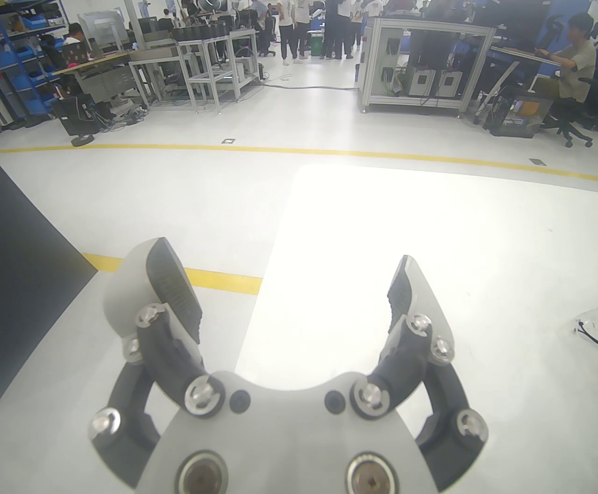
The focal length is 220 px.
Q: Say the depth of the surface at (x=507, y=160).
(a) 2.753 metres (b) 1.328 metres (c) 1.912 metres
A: (c) 1.912 metres
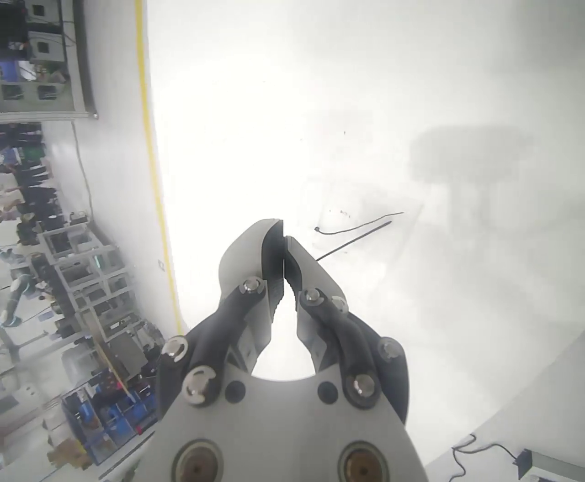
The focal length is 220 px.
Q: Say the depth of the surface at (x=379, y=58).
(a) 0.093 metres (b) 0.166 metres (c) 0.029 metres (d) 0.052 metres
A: (b) 0.166 metres
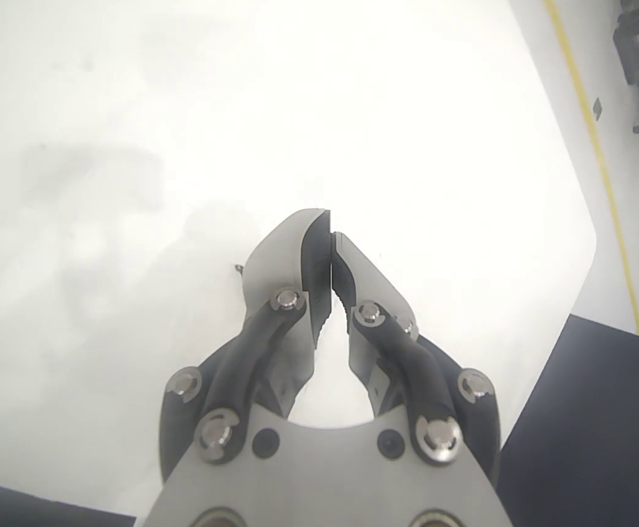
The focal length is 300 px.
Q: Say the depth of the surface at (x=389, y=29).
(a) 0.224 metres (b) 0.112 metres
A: (a) 0.224 metres
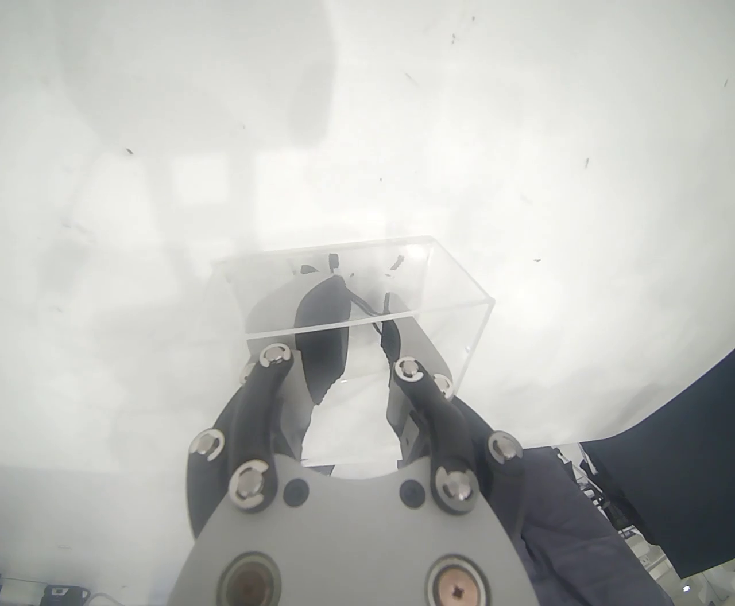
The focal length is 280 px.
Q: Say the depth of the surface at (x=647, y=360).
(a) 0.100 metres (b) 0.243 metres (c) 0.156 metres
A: (b) 0.243 metres
